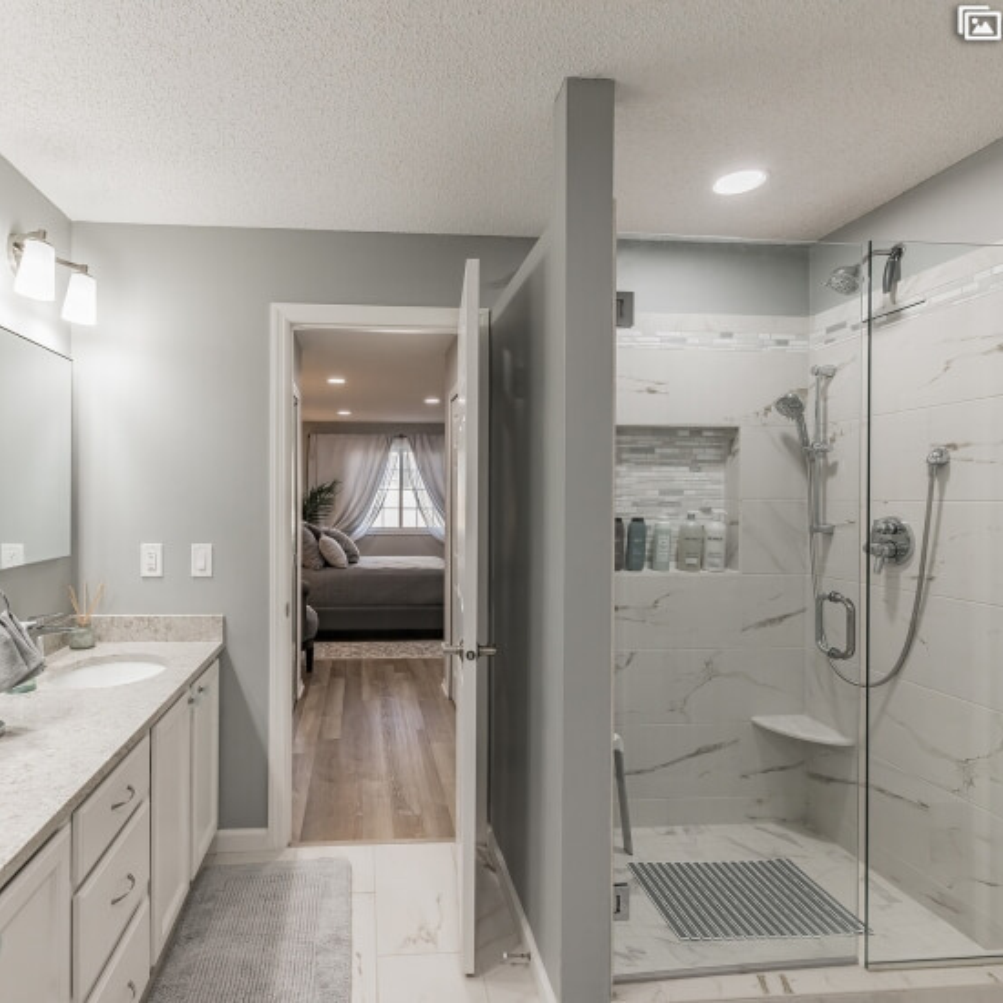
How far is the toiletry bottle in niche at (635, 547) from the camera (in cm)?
213.3
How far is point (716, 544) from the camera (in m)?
2.19
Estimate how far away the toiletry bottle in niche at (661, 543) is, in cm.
216.8
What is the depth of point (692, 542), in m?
2.18
